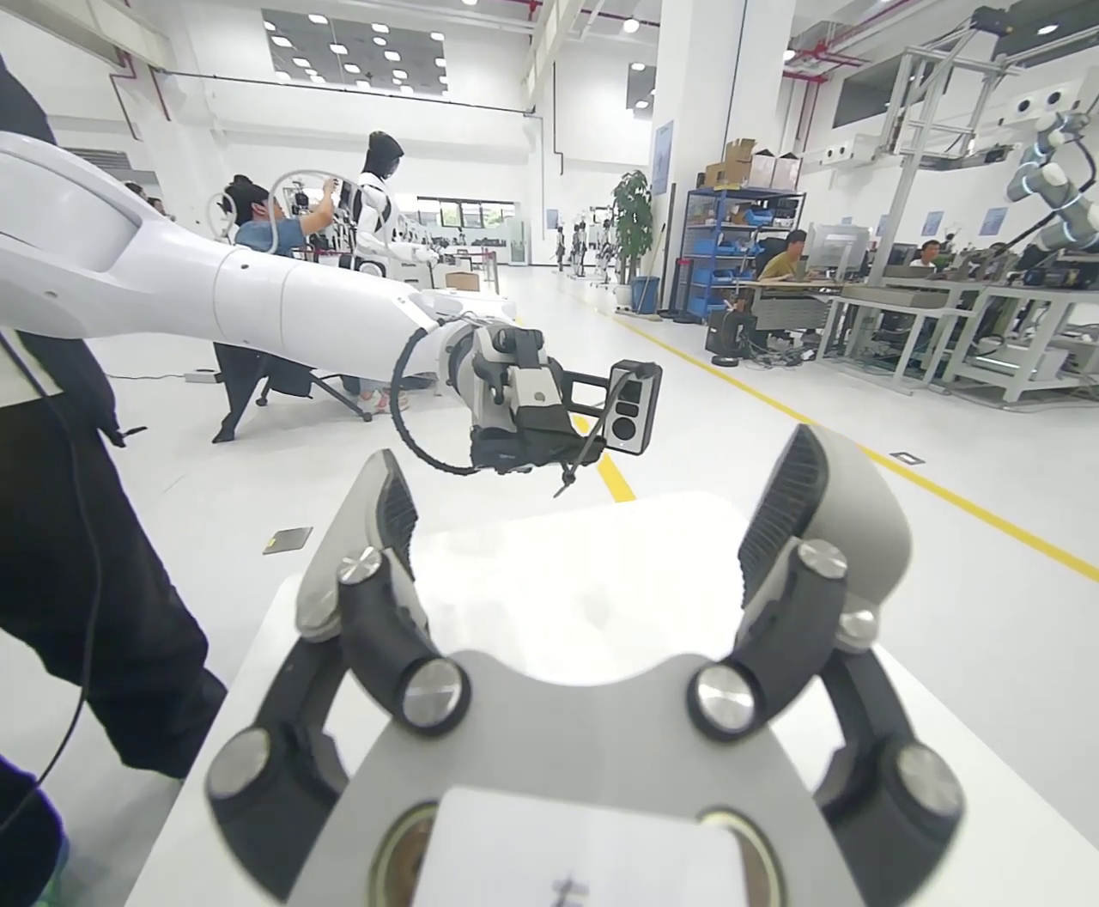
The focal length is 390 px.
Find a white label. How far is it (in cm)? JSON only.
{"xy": [498, 849], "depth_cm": 4.2}
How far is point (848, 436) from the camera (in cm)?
235.9
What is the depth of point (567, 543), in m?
0.510
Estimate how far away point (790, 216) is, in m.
4.575
